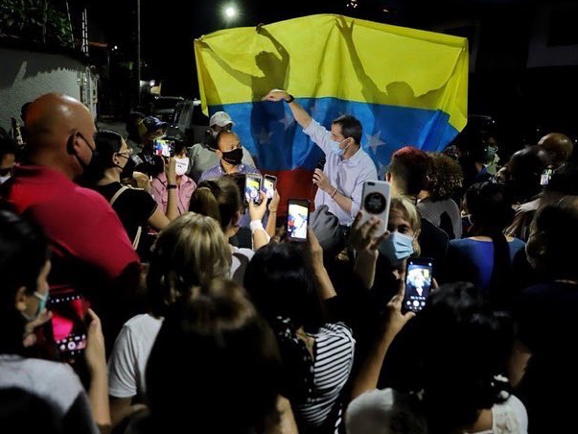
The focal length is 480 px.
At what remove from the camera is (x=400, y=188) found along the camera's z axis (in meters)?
4.02

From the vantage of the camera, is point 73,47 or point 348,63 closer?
point 348,63

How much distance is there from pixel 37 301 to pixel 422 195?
3557 mm

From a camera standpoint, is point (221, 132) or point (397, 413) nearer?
point (397, 413)

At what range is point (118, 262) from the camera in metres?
2.37

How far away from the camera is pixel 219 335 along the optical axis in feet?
4.15

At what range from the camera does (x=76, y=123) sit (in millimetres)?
2472

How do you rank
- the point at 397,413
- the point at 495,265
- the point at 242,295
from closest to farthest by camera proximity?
1. the point at 242,295
2. the point at 397,413
3. the point at 495,265

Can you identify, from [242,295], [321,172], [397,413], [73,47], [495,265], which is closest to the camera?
[242,295]

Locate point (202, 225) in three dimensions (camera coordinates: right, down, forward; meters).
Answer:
(-0.41, 0.04, 2.28)

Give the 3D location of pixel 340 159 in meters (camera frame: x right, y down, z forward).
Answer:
(0.52, -0.57, 4.84)

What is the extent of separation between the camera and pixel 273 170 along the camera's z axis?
5317mm

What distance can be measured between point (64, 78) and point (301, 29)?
831cm

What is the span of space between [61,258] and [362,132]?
3747 mm

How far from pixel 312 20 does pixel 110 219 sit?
3.50 m

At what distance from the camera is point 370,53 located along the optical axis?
504cm

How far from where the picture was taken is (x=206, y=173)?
5281mm

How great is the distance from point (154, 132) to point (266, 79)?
2591mm

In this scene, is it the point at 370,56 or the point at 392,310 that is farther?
the point at 370,56

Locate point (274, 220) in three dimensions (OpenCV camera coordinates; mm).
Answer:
(-124, 28, 4115)

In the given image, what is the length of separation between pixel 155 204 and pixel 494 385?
2.54m

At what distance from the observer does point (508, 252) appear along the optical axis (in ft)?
10.8

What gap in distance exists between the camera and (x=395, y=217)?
3.15 metres
